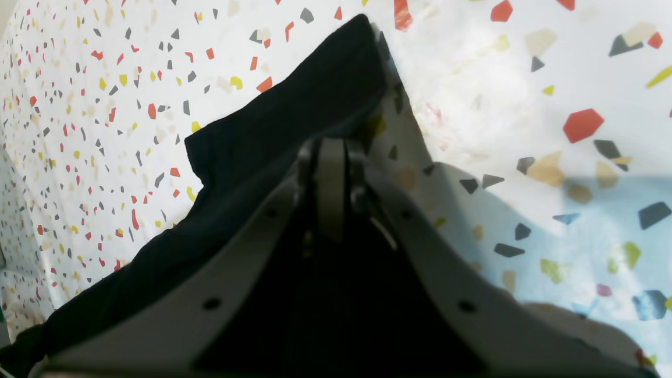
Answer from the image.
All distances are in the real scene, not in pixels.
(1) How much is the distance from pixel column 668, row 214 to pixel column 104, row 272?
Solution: Straight line: 47 cm.
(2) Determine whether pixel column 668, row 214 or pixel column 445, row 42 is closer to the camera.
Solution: Going with pixel column 668, row 214.
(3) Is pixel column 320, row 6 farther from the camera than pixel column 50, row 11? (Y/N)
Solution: N
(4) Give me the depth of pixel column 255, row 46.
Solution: It's roughly 22 cm from the lens.
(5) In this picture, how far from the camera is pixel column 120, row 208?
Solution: I'd estimate 33 cm.
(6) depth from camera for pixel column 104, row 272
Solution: Roughly 36 cm from the viewpoint.
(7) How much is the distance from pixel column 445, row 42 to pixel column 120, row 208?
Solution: Roughly 34 cm in a straight line.
